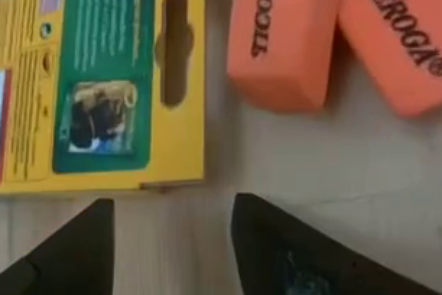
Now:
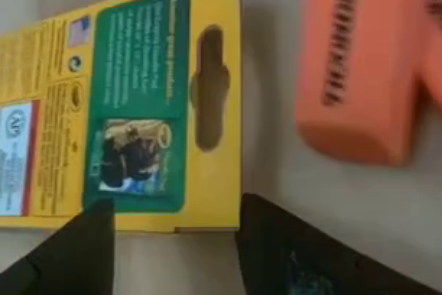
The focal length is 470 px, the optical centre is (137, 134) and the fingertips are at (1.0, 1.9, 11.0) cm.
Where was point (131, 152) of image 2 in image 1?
[99, 113]
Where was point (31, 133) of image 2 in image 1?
[3, 101]
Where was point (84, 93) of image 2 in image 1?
[54, 58]
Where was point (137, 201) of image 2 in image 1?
[105, 160]
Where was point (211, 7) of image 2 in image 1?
out of view
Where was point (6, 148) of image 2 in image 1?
out of view
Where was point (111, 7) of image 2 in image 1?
out of view
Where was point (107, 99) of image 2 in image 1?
[76, 63]
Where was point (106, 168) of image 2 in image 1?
[75, 130]
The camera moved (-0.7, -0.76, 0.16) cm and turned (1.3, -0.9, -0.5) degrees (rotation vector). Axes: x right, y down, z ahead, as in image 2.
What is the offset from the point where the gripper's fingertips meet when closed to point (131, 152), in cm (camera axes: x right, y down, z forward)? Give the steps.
Match in image 1: (99, 113)
Lens distortion: small
Without the rotation = (99, 113) rotated by (-1.3, 0.9, 0.5) degrees = (107, 123)
Parallax in y = 123 - 152 = -29 px
Pixels from centre = 123 - 134 = -11 px
Depth = (focal length * move down - pixels from centre * move ahead) / parallax = (470 * (-0.76) - (-11) * 0.16) / (-29) = (-357.2 - (-1.76)) / (-29) = -355.44 / (-29) = 12.3 cm
Right of the camera = (x - centre x) * depth / focal length = (131 - 137) * 12.3 / 470 = -0.2 cm
Down from the camera = (y - centre y) * depth / focal length = (152 - 134) * 12.3 / 470 = 0.5 cm
Offset = (right, down, depth) - fingertips = (-0.2, 0.5, 12.3) - (1.0, 1.9, 11.0) = (-1.2, -1.4, 1.3) cm
Would closing now pinch that exact spot? no
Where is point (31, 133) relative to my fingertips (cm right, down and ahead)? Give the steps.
Match in image 1: (3, 101)
Lens distortion: small
Without the rotation = (3, 101) rotated by (-1.3, 0.9, 0.5) degrees = (11, 111)
Parallax in y = 111 - 133 = -22 px
Pixels from centre = 111 - 134 = -23 px
Depth = (focal length * move down - pixels from centre * move ahead) / parallax = (470 * (-0.76) - (-23) * 0.16) / (-22) = (-357.2 - (-3.68)) / (-22) = -353.52 / (-22) = 16.1 cm
Right of the camera = (x - centre x) * depth / focal length = (31 - 137) * 16.1 / 470 = -3.6 cm
Down from the camera = (y - centre y) * depth / focal length = (133 - 134) * 16.1 / 470 = 0.0 cm
Offset = (right, down, depth) - fingertips = (-3.6, 0.0, 16.1) - (1.0, 1.9, 11.0) = (-4.6, -1.9, 5.1) cm
Would closing now pinch that exact spot? no
